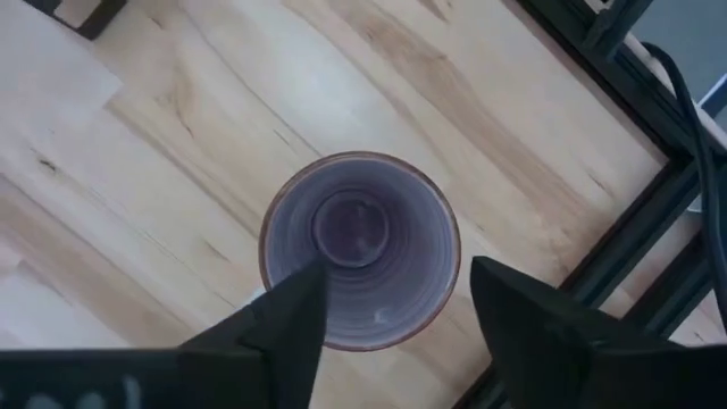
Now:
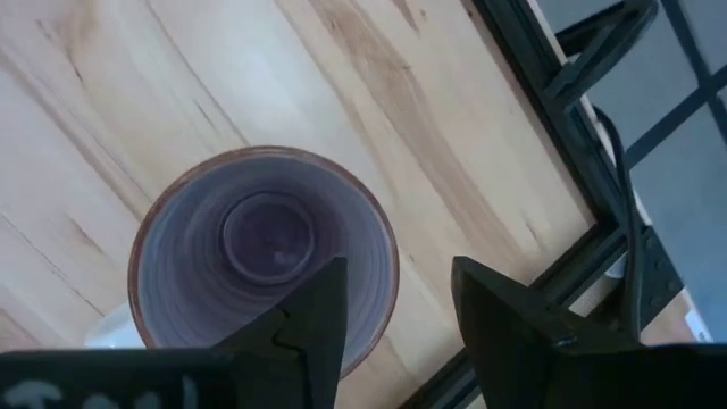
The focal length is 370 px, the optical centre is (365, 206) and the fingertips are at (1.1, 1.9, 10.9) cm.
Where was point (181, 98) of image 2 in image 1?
[262, 129]
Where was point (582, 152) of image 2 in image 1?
[638, 95]
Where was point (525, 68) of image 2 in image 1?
[559, 27]
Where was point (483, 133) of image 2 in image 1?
[528, 99]
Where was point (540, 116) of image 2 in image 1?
[584, 69]
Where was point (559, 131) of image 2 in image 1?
[607, 78]
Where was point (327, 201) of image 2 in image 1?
[392, 189]
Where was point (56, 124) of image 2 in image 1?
[179, 169]
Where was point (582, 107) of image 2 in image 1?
[628, 49]
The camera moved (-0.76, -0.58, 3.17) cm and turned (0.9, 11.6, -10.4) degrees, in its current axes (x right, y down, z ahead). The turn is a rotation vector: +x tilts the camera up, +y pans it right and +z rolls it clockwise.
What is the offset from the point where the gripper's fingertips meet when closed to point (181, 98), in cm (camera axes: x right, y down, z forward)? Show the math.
Same point in image 1: (262, 129)
Lens distortion: small, but the point shifts too little to triangulate reliably
Estimated depth: about 20.3 cm
Right of the camera = (x - centre x) * depth / focal length = (181 - 365) * 20.3 / 370 = -10.1 cm
Down from the camera = (y - centre y) * depth / focal length = (98 - 206) * 20.3 / 370 = -5.9 cm
Offset = (right, down, depth) - fingertips = (-10.1, -5.9, 20.3) - (1.1, 1.9, 10.9) = (-11.2, -7.8, 9.4) cm
If I closed now, would that point be between the fingertips? no
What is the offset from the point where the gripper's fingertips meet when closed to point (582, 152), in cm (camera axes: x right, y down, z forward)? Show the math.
Same point in image 1: (638, 95)
Lens distortion: small
With the camera's turn undone = (638, 95) rotated by (-0.9, -11.6, 10.4) degrees = (548, 152)
Shift in x = 548 - 582 = -34 px
Pixels from centre = 548 - 365 = 183 px
Depth = (focal length * move right - pixels from centre * move ahead) / shift = (370 * (-0.76) - 183 * 3.17) / (-34) = (-281.2 - 580.11) / (-34) = -861.31 / (-34) = 25.3 cm
Right of the camera: about 15.0 cm
Down from the camera: about -3.7 cm
Offset = (right, down, depth) - fingertips = (15.0, -3.7, 25.3) - (1.1, 1.9, 10.9) = (13.9, -5.6, 14.4) cm
If I closed now, would that point be between the fingertips? no
